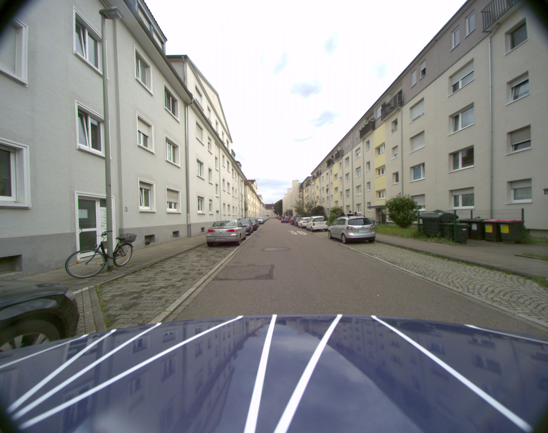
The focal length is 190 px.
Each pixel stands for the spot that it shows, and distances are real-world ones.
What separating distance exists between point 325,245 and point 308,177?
6067cm

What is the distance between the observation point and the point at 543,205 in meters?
9.29

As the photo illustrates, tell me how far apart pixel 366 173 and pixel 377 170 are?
236cm

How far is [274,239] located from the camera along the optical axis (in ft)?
45.7

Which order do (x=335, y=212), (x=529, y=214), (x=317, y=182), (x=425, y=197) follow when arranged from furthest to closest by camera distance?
(x=317, y=182)
(x=335, y=212)
(x=425, y=197)
(x=529, y=214)

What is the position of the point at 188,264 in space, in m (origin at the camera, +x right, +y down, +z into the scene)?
(-3.17, 1.65, 7.00)

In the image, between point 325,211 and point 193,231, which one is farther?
point 325,211

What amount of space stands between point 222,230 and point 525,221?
15.6 meters

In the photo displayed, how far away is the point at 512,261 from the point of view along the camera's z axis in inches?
248

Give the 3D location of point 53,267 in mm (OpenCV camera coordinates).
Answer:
(-6221, 1369, 5395)

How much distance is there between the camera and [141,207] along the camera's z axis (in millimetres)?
9508

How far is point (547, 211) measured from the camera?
9.15 meters

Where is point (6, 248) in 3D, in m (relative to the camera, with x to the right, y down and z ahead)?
(-6.22, 0.68, 4.45)

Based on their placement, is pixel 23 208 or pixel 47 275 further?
pixel 47 275

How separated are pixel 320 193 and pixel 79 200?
49.7 meters

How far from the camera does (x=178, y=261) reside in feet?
24.4

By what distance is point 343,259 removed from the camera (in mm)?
7623

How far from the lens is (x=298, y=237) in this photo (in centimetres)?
1527

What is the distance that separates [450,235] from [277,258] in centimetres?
829

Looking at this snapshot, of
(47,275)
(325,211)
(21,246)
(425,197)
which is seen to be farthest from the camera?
(325,211)

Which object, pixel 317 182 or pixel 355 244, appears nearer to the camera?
pixel 355 244

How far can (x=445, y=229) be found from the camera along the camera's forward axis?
30.6 ft

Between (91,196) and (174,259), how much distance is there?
3587 mm
